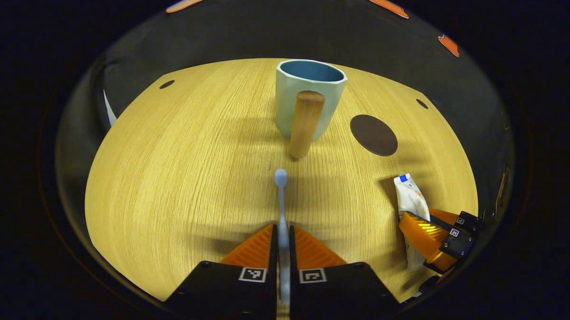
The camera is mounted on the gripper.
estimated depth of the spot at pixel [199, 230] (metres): 0.130
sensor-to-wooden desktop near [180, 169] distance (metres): 0.166
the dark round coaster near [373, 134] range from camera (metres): 0.209
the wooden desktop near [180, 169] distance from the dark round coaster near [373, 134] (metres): 0.288
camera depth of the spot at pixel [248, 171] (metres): 0.171
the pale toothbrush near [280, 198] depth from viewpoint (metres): 0.157
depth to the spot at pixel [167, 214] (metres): 0.134
